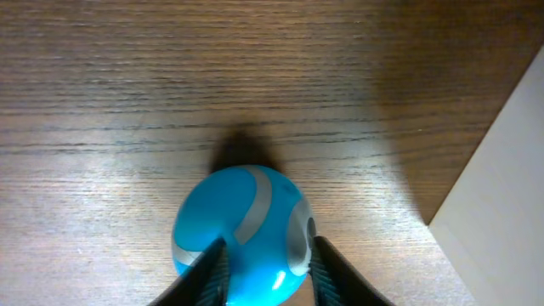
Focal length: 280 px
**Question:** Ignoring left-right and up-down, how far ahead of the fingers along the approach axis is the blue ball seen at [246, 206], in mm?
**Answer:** roughly 7 millimetres

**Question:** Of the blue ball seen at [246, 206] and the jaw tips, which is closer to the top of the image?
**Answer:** the blue ball seen at [246, 206]

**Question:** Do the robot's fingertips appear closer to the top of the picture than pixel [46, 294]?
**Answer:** yes

